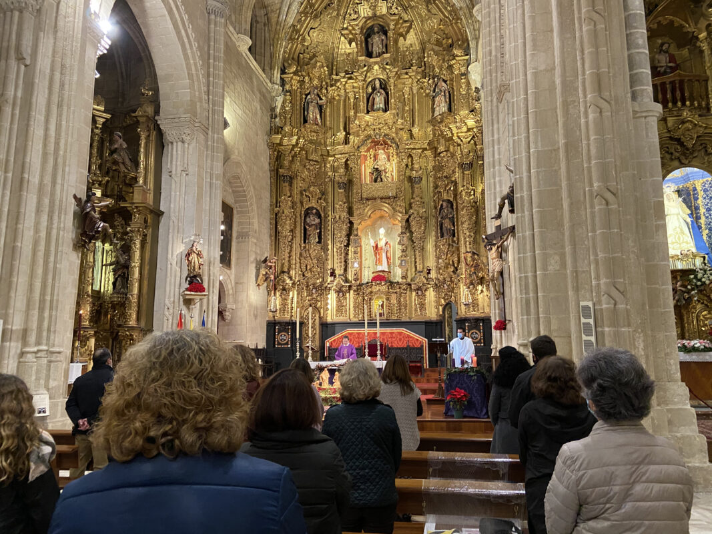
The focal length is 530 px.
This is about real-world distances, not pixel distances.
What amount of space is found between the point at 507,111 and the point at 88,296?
1086 cm

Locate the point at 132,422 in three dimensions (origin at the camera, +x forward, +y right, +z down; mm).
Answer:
(1308, -551, 384)

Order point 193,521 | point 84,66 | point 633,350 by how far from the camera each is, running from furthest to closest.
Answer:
point 84,66 → point 633,350 → point 193,521

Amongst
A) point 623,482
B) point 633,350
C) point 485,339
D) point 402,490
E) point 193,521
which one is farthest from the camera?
point 485,339

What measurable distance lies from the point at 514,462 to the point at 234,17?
1860 centimetres

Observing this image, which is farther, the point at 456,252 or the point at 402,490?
the point at 456,252

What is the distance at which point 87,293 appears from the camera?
526 inches

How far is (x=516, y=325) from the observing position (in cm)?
950

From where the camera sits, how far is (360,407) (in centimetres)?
318

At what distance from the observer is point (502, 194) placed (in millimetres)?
12320

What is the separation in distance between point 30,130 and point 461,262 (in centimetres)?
1568

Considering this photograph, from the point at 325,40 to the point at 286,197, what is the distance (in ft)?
26.0

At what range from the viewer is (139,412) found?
1.33 m

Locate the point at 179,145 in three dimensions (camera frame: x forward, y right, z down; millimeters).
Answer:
(14742, -4913, -3365)

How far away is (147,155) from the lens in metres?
14.8

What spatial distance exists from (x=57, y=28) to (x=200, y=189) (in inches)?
255

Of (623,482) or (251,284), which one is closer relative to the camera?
(623,482)

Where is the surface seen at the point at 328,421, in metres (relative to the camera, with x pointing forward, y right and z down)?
(3.20, -0.16, 0.93)

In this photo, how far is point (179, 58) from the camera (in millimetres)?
14289

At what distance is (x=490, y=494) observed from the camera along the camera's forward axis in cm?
348

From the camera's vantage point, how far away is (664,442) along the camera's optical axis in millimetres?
2055

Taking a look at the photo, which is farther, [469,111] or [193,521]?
[469,111]

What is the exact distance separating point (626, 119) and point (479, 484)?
4.96 meters
